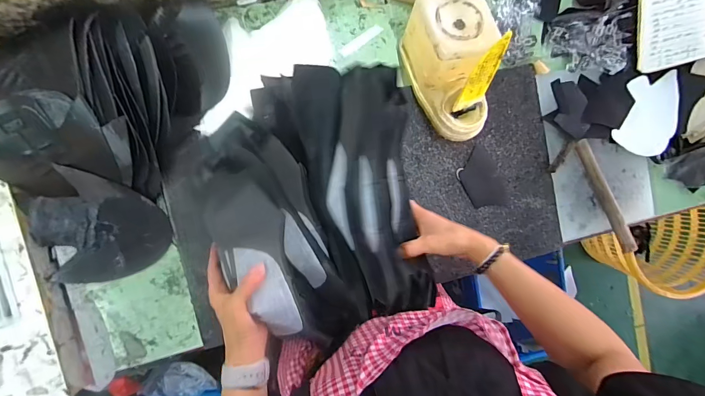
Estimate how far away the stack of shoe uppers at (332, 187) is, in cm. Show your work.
Opposite edges: (320, 66), (322, 344)
Real size ≈ 35.5 cm
Size in the image = √((322 − 320)² + (344 − 66)²) = 278 px
Focal length ≈ 350 px
Distance = focal length × real size / size in the image = 350 × 35.5 / 278 = 44.7 cm
